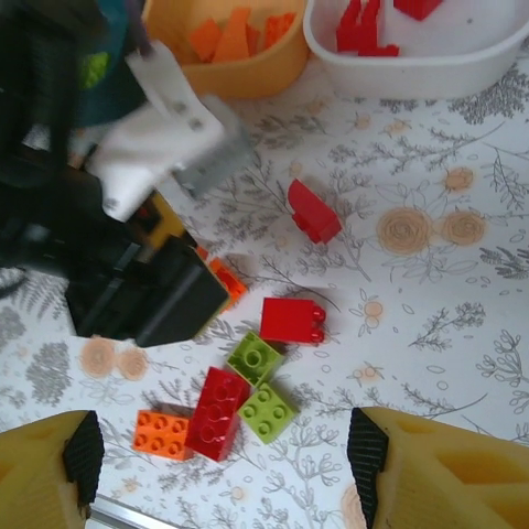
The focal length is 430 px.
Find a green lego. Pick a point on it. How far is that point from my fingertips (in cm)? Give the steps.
Where the fingertips would meet: at (225, 428), depth ≈ 9.3 cm
Green lego: at (267, 413), depth ≈ 31.5 cm
Ahead = object depth - fingertip depth = 31.5 - 9.3 = 22.2 cm
Right of the fingertips ≈ 3.3 cm
Down from the fingertips ≈ 7.4 cm
Distance = √(ahead² + right² + down²) = √(22.2² + 3.3² + 7.4²) = 23.6 cm
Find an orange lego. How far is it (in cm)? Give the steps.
Position in the image: (159, 435)
Edges: (160, 455), (169, 415)
Size in the image = √((169 - 160)² + (455 - 415)²) = 41 px
Actual size ≈ 3.1 cm
Depth = focal length · actual size / size in the image = 430 · 3.1 / 41 = 32.5 cm
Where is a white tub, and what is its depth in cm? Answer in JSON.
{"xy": [473, 32], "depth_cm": 34.8}
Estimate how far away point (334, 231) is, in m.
0.341
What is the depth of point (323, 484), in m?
0.305
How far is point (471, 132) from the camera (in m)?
0.331
